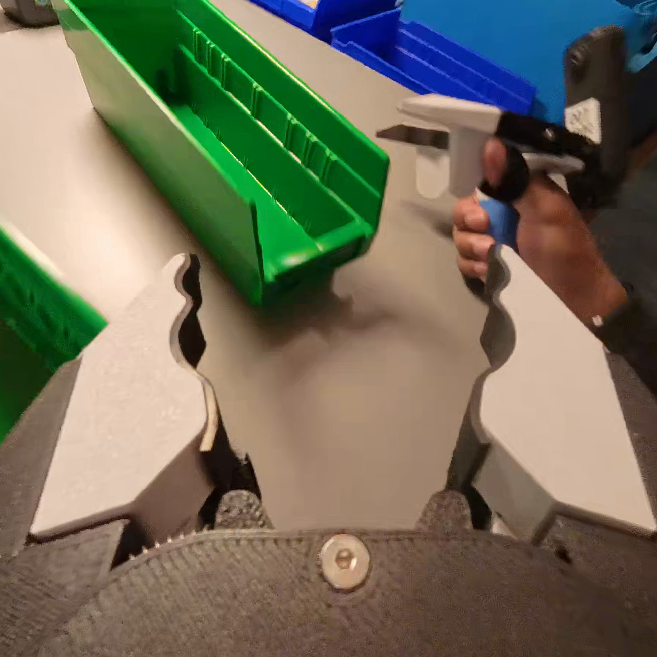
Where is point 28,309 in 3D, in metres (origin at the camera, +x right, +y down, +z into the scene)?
(-0.142, -0.011, 0.200)

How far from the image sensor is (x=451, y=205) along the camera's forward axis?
1.311 ft

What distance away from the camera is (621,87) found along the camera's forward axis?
0.27 m

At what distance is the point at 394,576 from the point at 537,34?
0.80 meters

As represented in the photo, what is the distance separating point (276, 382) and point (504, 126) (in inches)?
8.64

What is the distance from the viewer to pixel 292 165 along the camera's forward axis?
311 millimetres

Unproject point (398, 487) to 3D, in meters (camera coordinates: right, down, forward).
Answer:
(0.041, 0.089, 0.244)

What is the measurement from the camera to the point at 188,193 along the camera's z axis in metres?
0.26

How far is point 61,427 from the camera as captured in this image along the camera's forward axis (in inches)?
2.99

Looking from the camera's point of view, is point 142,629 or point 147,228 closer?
point 142,629

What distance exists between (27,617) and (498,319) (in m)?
0.10

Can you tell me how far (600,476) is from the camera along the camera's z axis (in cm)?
6.5

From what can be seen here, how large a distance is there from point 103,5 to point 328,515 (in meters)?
0.41

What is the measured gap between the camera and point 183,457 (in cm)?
7.0

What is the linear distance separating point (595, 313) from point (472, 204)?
12.1 cm

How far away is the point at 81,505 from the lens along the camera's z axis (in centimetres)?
6.5

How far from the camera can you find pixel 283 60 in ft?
1.60

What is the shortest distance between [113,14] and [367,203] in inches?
10.87

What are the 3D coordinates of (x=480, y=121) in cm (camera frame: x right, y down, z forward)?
(9.8, -13.3, 24.2)

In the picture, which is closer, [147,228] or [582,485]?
[582,485]
